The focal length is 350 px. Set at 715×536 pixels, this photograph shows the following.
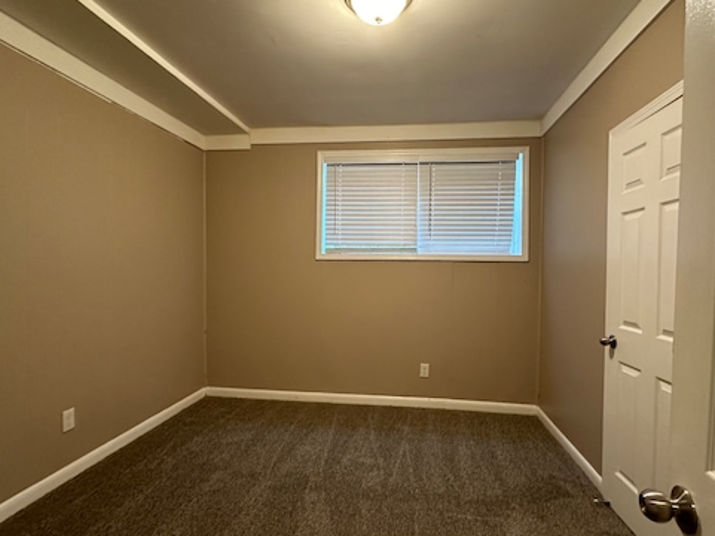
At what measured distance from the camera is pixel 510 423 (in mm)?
2771

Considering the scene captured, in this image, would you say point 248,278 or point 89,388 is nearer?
point 89,388

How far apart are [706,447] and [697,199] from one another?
381 mm

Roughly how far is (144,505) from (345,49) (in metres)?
2.66

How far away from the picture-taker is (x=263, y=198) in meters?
3.31

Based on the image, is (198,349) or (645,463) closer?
(645,463)

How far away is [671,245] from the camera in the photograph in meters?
1.45

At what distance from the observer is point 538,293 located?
2.96m

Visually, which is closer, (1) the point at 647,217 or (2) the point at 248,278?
(1) the point at 647,217

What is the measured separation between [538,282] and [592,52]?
167 centimetres

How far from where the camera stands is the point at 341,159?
3254 millimetres

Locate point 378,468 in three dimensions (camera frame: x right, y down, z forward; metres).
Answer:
(0.13, 1.23, 2.14)

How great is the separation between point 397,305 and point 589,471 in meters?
1.74

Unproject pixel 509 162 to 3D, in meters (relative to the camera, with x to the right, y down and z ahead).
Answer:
(1.32, -0.91, 3.07)

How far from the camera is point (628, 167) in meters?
1.73

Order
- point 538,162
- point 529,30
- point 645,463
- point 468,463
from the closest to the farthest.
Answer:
point 645,463
point 529,30
point 468,463
point 538,162

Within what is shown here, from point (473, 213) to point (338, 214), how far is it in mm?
1217

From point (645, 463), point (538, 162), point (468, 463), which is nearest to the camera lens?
point (645, 463)

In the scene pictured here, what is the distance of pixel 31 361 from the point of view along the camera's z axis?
187 centimetres

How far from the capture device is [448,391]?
3071mm

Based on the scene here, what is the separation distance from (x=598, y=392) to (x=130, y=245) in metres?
3.13

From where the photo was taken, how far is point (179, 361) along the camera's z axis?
9.96ft

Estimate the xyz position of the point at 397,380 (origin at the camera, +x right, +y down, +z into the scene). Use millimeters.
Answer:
(363, 1015, 3136)
